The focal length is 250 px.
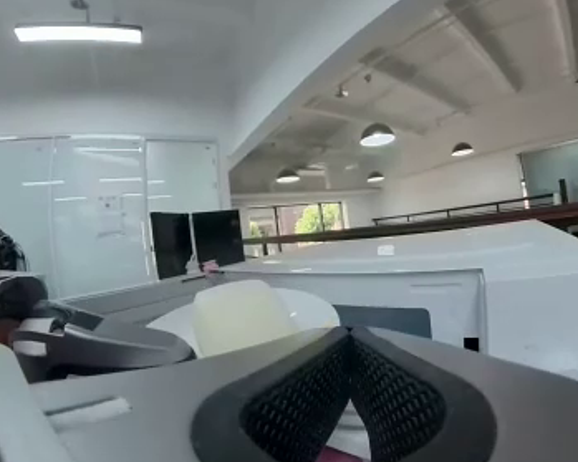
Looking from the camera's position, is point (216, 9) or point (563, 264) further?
point (216, 9)

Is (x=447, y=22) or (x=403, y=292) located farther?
(x=447, y=22)

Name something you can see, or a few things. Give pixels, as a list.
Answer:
- plate (308, 310)

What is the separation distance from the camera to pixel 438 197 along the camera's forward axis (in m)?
4.50

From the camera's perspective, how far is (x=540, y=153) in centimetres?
303.4

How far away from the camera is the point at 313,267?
0.846ft

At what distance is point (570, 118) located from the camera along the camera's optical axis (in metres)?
2.34

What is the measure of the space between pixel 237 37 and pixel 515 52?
4240 millimetres

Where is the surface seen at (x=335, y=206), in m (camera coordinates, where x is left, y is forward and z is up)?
(-0.936, 5.046, 0.502)

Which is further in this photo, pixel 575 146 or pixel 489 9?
pixel 575 146

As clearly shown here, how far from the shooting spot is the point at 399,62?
9.814ft

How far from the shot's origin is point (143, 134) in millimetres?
3002

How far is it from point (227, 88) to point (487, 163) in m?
4.88

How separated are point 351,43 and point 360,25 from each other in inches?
5.60

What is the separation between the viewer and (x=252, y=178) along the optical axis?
4929mm

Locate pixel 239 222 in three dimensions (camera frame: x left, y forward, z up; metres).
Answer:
(0.382, 1.964, 0.061)

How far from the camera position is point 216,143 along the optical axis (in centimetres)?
340.7

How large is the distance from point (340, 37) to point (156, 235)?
1.70 metres
